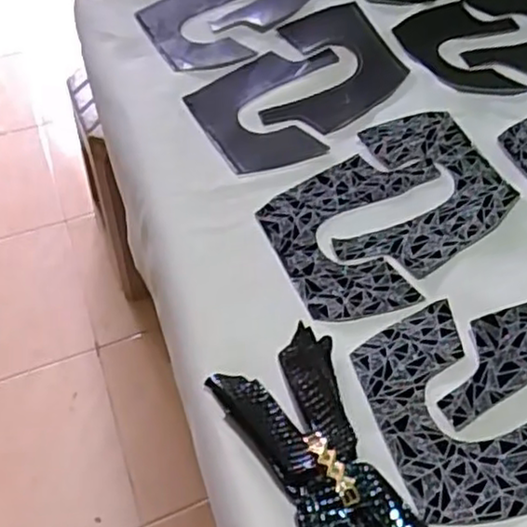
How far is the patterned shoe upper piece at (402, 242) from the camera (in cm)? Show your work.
Endpoints: (296, 287), (478, 151)
True size ≈ 22.1 cm
Size in pixels = √((478 − 296)² + (287 − 151)²) = 227 px
Focal length ≈ 680 px
Depth = focal length × true size / size in pixels = 680 × 22.1 / 227 = 66.2 cm
